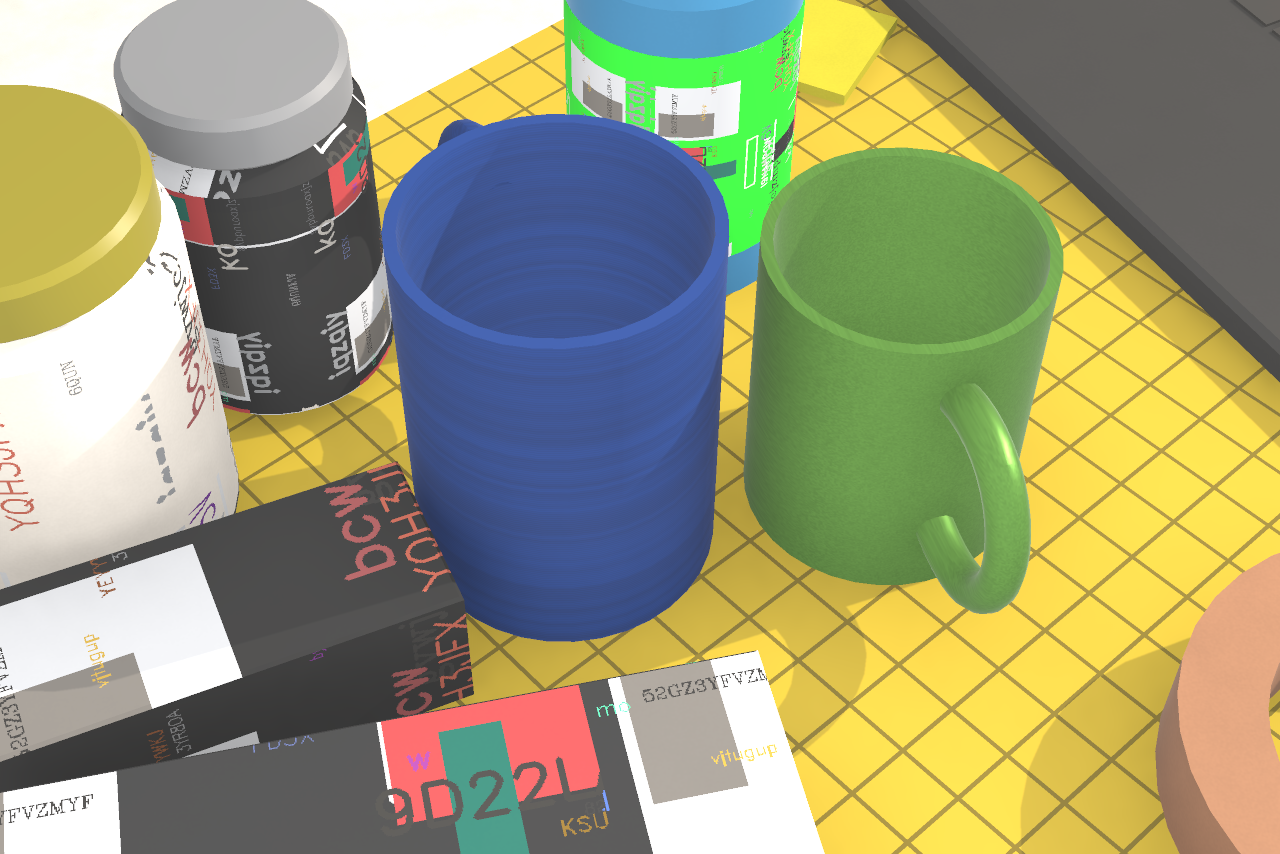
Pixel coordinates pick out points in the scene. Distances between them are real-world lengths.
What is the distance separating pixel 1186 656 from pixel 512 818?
0.525 ft

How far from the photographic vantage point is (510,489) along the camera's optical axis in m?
0.42

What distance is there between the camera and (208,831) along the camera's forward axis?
38.1 cm

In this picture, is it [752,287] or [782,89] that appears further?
[752,287]

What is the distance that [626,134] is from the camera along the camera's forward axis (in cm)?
43.6

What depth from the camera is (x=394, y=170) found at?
582 mm

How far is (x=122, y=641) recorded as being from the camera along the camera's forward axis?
41.8 cm

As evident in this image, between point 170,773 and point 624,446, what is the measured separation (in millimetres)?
116

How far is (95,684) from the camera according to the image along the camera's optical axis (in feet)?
1.35

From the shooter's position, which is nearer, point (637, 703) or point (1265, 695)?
point (637, 703)

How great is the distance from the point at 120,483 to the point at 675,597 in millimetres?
135

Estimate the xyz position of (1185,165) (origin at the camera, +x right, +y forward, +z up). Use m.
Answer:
(0.161, 0.567, 0.077)

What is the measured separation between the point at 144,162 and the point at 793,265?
0.16 metres

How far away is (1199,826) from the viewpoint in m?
0.42

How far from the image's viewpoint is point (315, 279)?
47.7cm

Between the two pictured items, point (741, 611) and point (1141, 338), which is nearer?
point (741, 611)

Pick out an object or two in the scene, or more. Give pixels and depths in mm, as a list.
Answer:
- jar [266,192]: 452 mm

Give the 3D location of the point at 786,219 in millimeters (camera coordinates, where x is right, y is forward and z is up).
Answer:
(35, 455, 49)
